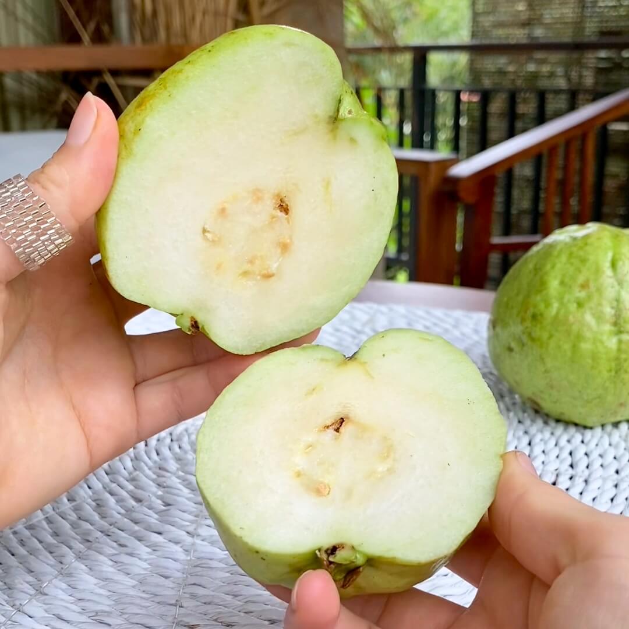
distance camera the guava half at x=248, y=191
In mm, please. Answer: 317 mm
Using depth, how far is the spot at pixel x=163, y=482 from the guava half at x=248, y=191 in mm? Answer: 127 mm
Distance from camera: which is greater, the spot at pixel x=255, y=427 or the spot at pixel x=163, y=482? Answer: The spot at pixel x=163, y=482
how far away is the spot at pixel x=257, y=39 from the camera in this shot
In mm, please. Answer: 299 mm
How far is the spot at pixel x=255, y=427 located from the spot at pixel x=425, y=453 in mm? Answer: 43 mm
